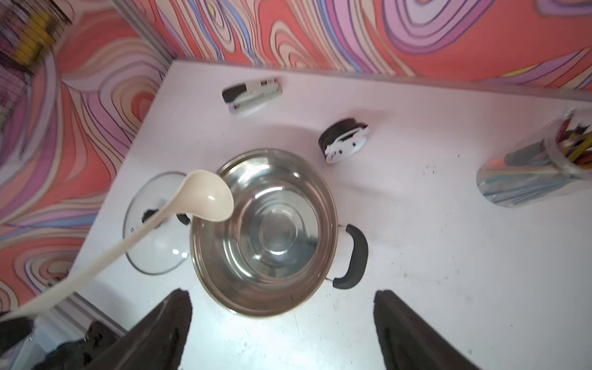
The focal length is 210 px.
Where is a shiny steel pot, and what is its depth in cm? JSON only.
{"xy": [264, 255], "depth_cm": 45.6}
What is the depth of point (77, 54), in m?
0.524
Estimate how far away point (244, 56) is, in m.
0.619
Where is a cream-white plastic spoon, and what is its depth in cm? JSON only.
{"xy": [202, 198], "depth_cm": 31.8}
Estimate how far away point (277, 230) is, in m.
0.463
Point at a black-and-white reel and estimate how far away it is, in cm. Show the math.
Pixel: (342, 139)
Endpoints: (321, 149), (368, 127)
Span in pixels = sqrt((368 - 321)^2 + (149 - 127)^2) = 52 px
Physical span ≈ 9.1 cm
Distance from the camera = focal length * physical span / span in pixels = 210 * 9.1 / 52 = 36.8 cm
